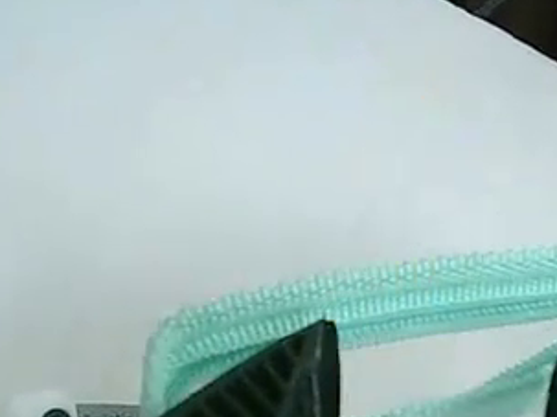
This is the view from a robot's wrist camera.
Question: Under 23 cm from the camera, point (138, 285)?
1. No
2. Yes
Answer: 1

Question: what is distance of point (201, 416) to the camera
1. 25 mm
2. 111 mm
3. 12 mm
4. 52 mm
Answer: 2

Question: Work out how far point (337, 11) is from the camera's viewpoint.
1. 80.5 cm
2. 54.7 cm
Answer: 2

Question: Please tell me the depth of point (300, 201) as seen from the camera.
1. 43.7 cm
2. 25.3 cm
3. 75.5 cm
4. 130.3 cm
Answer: 1

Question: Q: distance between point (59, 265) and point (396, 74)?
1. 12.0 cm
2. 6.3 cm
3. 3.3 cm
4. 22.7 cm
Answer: 4

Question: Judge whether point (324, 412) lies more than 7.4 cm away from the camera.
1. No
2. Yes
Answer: 2

